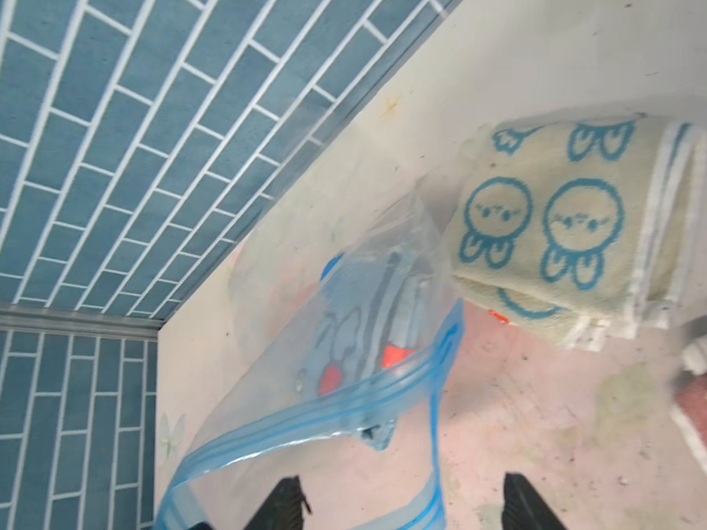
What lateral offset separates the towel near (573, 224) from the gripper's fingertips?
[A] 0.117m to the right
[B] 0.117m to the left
A
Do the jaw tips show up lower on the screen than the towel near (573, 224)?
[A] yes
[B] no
A
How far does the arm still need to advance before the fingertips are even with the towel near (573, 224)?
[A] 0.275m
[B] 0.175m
B
